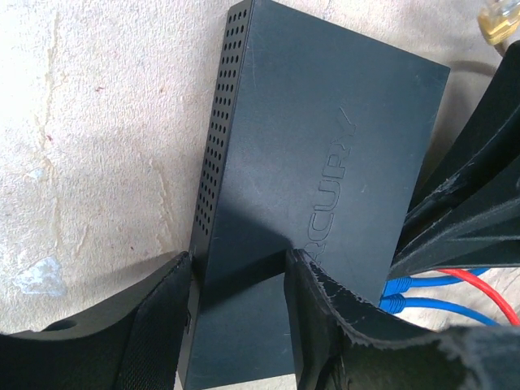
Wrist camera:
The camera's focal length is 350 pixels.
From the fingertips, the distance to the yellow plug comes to 17 centimeters.
